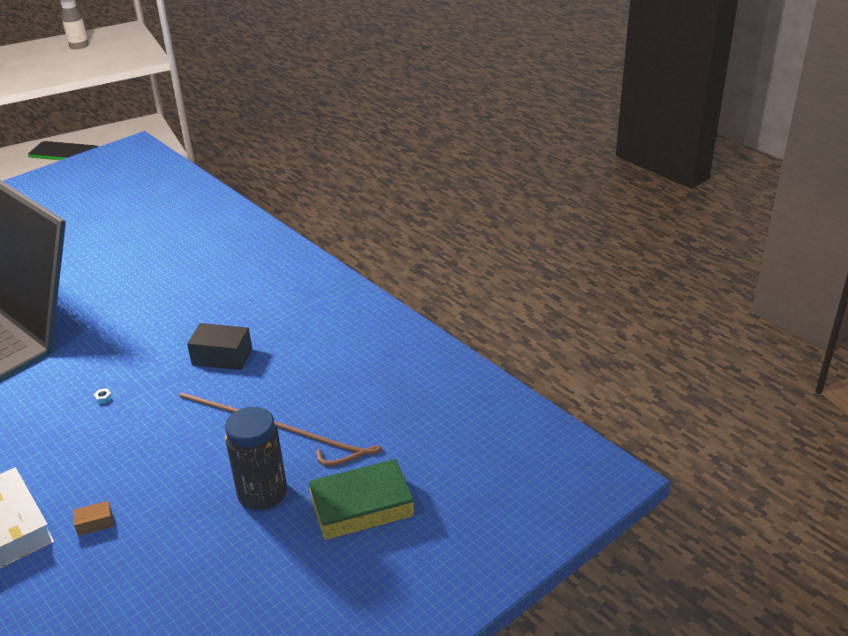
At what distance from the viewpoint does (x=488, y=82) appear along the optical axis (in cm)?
369.7

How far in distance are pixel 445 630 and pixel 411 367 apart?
441 mm

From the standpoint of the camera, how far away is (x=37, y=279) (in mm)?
1438

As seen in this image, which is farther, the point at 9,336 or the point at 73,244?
the point at 73,244

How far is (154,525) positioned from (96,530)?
0.067 meters

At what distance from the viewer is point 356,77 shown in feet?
12.386

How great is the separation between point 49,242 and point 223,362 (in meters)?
0.298

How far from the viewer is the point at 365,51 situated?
397.6 centimetres

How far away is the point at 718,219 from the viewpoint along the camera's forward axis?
113.25 inches

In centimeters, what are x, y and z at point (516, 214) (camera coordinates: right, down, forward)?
(27.4, -30.8, 293.6)

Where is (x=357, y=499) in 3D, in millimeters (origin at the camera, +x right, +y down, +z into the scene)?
(-79, 214, 1167)

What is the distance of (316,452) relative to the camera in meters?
1.269

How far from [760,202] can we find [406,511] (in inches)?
83.55

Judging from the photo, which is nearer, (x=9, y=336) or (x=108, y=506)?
(x=108, y=506)

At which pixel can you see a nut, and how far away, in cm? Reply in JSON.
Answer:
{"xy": [102, 396], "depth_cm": 137.7}

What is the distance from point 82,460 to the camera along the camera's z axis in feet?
4.192

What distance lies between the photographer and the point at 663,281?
2.638m

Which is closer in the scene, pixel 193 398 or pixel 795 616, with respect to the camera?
pixel 193 398

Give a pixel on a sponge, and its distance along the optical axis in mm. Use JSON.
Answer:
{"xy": [361, 498], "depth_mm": 1168}
